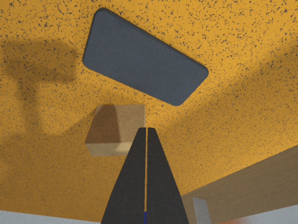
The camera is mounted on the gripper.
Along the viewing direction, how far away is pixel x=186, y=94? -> Approx. 0.233m
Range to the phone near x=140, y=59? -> Approx. 0.194m
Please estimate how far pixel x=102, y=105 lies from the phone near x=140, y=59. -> Approx. 0.108m
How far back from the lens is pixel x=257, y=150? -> Approx. 0.355m
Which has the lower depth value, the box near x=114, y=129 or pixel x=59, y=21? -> Pixel x=59, y=21
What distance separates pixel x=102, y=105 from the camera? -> Approx. 0.259m
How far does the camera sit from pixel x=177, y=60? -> Approx. 0.195m
